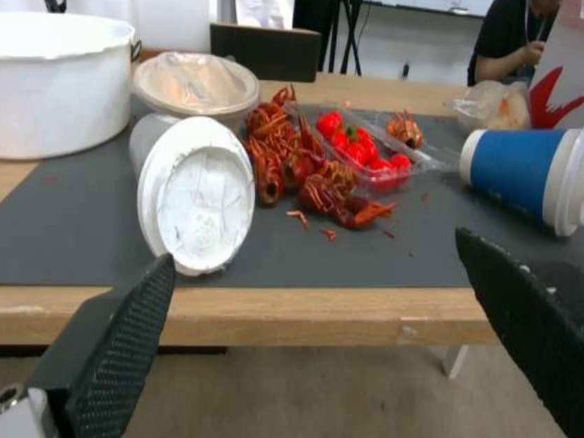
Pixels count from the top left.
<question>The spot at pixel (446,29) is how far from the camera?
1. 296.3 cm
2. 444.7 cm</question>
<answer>1. 296.3 cm</answer>
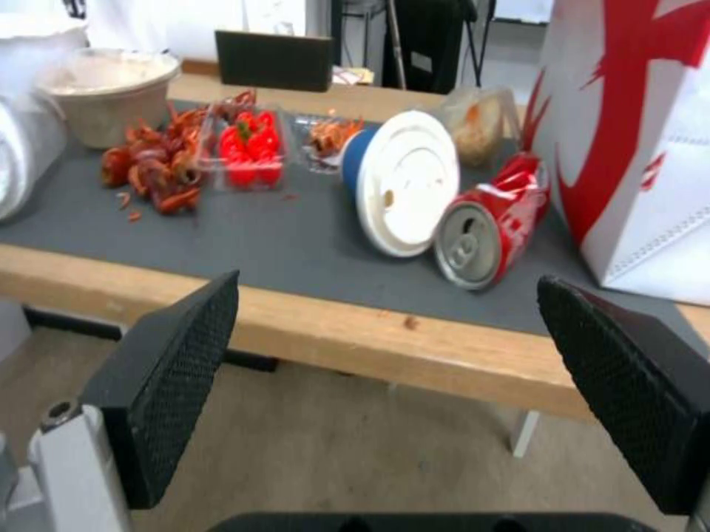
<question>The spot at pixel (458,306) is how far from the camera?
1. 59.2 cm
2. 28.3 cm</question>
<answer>2. 28.3 cm</answer>
